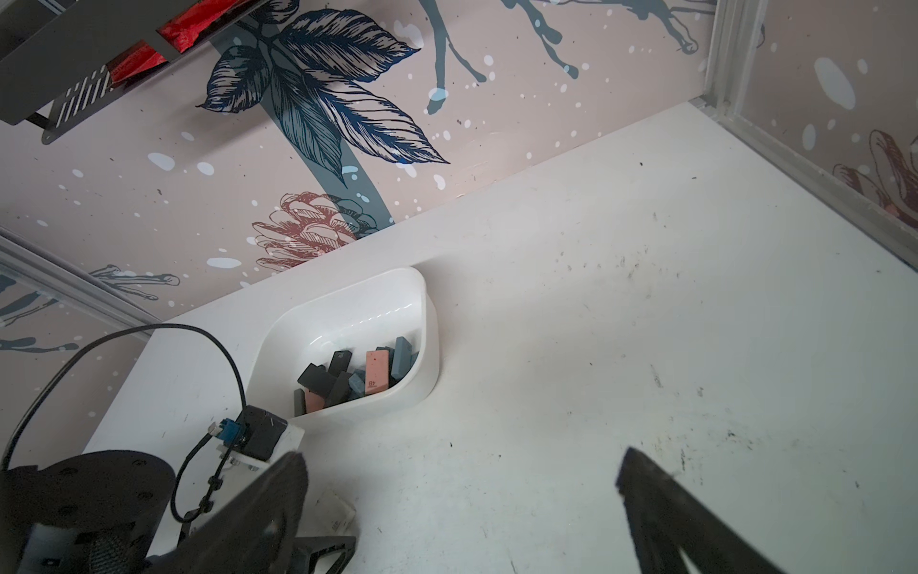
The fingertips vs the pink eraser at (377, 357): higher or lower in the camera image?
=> Lower.
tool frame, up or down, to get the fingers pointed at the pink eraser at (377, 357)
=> Down.
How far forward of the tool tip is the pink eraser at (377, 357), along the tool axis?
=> 9.2 inches.
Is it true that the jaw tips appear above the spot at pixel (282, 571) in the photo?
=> Yes.
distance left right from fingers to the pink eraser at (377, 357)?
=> Left 3.9 inches.
